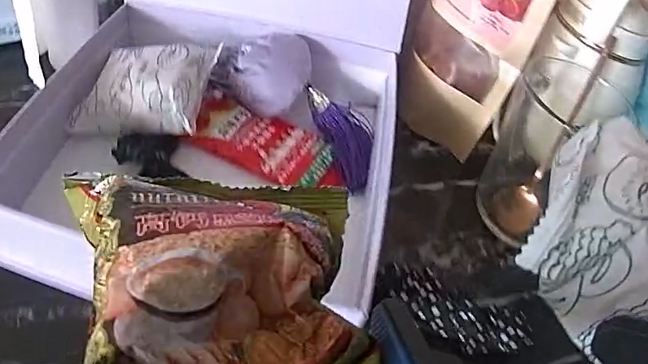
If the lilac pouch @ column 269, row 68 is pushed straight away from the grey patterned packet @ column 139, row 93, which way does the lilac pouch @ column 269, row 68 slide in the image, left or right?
right

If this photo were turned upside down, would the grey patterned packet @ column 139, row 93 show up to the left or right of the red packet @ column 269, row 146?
right

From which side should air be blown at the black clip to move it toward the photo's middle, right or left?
left

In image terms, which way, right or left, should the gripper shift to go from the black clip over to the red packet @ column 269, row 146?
right

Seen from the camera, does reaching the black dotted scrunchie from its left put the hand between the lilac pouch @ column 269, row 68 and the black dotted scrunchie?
yes

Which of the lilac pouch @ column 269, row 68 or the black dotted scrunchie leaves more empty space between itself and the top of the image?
the black dotted scrunchie

